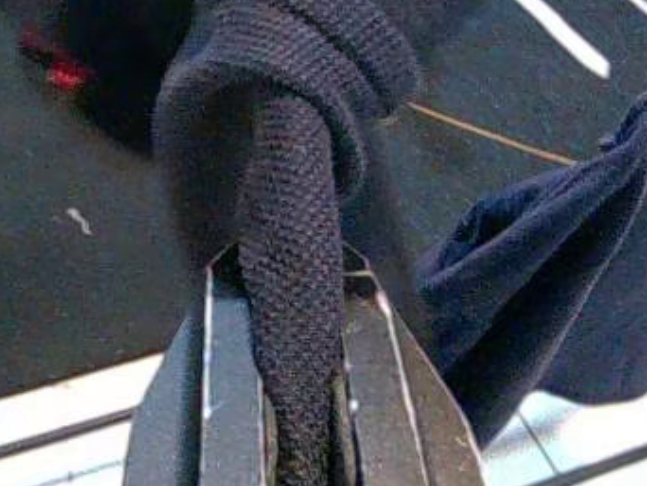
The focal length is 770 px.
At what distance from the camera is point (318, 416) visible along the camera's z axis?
0.247 ft

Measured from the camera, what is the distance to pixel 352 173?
0.096 meters

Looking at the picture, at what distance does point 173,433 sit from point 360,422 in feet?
0.057

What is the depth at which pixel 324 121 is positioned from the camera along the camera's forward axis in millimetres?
83

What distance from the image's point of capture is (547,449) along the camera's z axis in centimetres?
94.9

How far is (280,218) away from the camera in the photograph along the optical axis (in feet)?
0.261

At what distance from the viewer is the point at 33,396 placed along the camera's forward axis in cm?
94.6

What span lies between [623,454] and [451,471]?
37.63 inches

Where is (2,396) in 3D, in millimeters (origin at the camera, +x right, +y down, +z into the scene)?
(-401, 193, 945)

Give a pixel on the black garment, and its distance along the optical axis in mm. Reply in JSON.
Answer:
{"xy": [277, 339], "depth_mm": 77}

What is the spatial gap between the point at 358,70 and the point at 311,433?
4.0 centimetres

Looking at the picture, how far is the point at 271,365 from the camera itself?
0.249 ft

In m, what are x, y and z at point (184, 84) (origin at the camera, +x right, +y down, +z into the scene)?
(-0.016, -0.019, 0.088)

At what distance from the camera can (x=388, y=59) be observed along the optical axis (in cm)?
8.9
